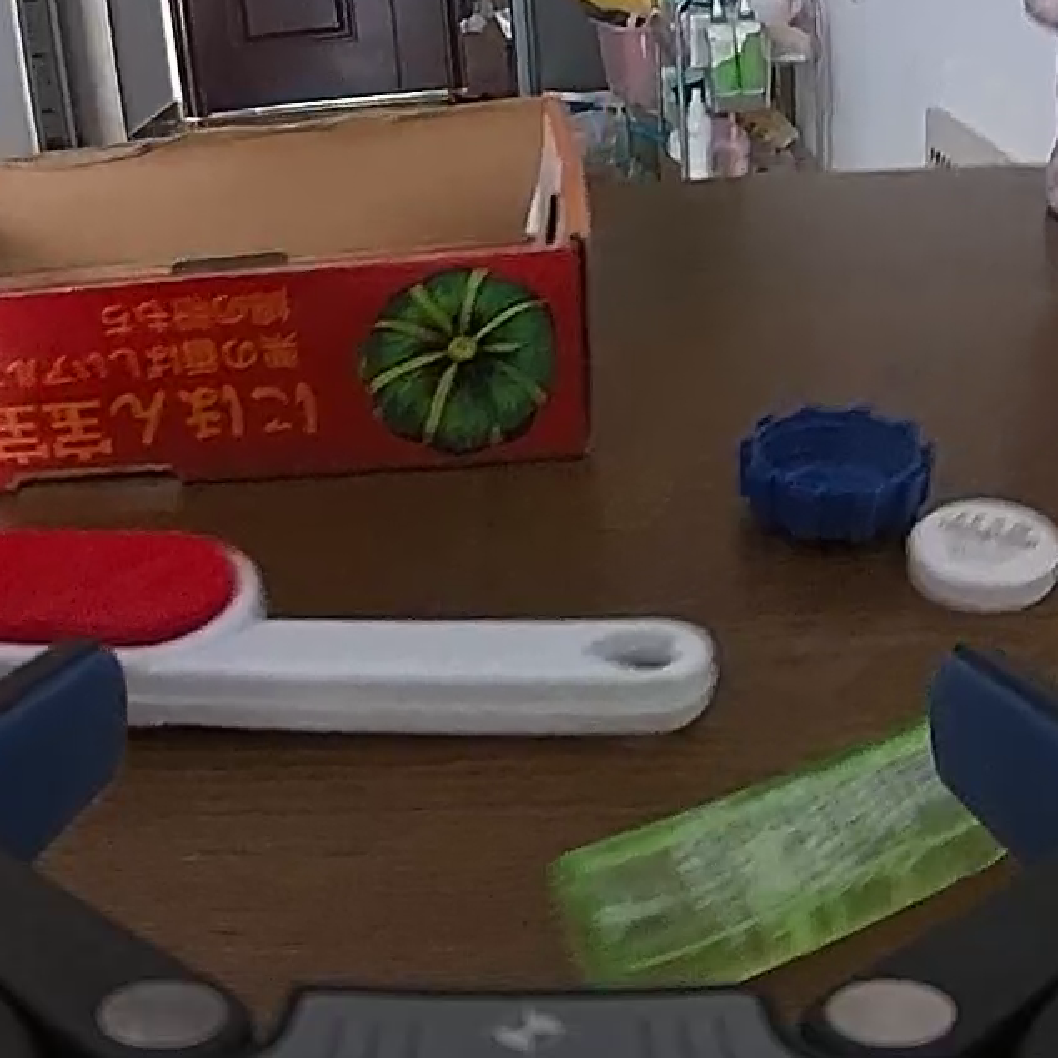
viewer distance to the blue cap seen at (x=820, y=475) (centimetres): 32.6
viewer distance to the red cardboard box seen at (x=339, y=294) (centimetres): 35.7
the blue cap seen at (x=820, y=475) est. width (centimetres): 5.2
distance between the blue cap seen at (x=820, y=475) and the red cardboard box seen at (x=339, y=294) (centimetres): 14.5
